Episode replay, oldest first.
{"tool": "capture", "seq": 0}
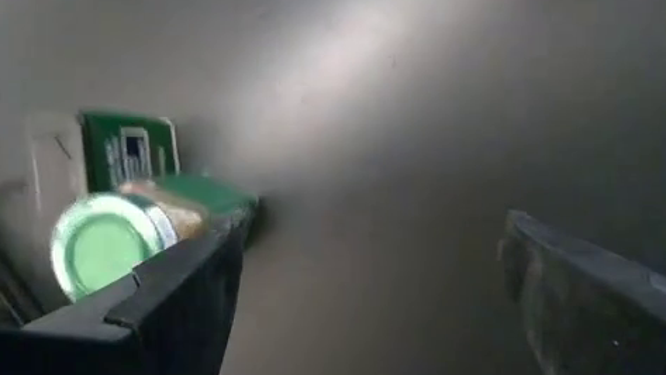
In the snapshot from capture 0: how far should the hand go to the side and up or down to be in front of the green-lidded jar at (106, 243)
Left by 9.9cm, then down by 3.8cm.
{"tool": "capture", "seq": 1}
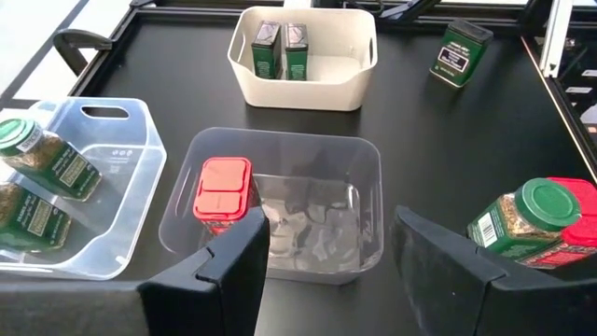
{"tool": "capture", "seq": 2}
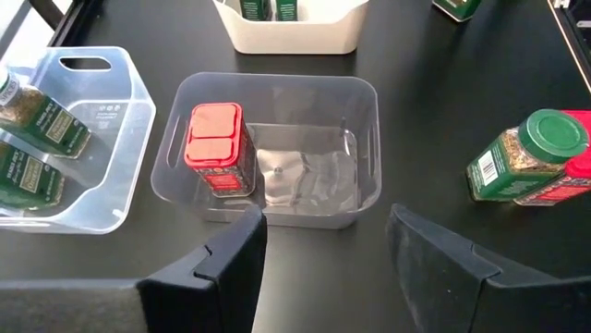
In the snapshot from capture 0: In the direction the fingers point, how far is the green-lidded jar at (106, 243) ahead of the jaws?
6.2cm.
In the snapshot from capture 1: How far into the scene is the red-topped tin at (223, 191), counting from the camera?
27.9cm.
